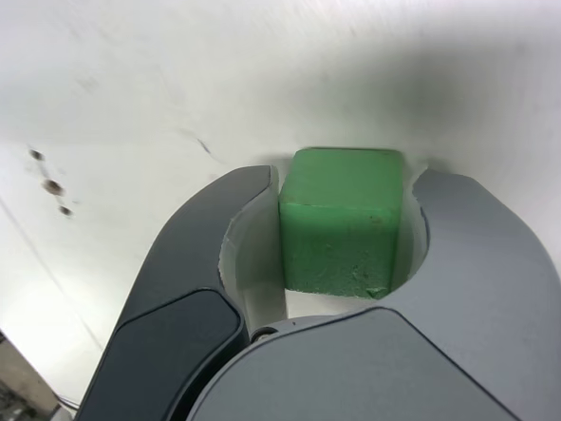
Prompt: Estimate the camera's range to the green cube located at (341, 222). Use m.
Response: 0.114 m

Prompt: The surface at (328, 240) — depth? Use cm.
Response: 11.8 cm

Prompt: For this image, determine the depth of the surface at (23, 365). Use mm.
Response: 2222 mm

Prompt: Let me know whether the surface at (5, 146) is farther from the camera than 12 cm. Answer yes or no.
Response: Yes

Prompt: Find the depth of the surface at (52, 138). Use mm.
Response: 189 mm

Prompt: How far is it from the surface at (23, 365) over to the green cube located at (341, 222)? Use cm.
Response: 279.1 cm

